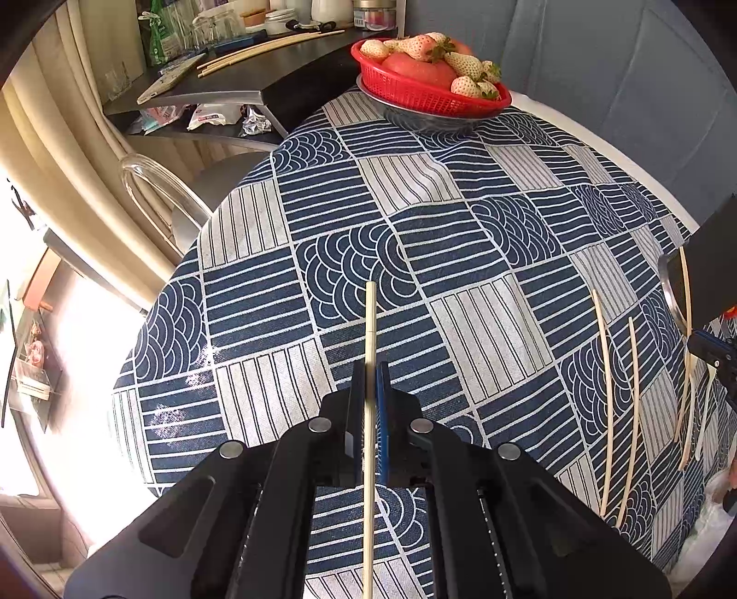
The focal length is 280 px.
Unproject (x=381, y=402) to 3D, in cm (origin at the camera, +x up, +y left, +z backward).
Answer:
(-3.4, -0.5, -9.1)

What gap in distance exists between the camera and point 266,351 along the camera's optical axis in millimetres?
168

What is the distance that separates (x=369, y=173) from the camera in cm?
23.1

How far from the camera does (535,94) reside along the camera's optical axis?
0.33 m

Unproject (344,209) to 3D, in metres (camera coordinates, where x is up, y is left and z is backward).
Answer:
(0.071, 0.018, -0.215)

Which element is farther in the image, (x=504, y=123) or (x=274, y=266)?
(x=504, y=123)

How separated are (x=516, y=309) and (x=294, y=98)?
0.30 metres

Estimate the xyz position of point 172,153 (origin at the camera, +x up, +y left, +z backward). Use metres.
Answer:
(0.432, 0.574, -0.604)

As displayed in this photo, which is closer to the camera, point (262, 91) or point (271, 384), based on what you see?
point (271, 384)

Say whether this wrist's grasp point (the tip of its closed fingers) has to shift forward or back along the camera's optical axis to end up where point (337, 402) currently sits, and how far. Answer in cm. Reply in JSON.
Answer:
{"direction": "back", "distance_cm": 3.8}

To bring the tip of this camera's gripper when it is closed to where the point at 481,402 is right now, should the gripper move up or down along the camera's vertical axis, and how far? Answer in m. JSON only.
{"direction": "down", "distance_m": 0.028}

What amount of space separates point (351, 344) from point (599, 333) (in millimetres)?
199

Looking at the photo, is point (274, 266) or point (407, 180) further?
point (407, 180)

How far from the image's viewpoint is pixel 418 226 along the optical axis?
0.675 ft

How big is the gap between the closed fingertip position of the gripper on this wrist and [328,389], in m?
0.04

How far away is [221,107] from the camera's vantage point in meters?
0.34

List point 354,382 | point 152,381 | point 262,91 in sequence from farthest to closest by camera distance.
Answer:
1. point 262,91
2. point 152,381
3. point 354,382

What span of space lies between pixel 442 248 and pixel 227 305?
159 millimetres

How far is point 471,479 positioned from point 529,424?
12.6 centimetres

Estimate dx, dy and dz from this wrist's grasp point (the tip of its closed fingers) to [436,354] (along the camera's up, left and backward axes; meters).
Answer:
(0.002, -0.043, -0.038)

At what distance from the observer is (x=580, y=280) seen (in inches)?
7.58

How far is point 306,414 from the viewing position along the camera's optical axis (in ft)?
0.50

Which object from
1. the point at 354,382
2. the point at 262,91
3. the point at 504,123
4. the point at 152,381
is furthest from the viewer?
the point at 504,123

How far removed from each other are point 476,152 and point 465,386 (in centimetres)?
22.8

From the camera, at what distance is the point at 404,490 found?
135mm

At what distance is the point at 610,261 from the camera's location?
8.00 inches

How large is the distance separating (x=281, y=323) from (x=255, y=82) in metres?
0.25
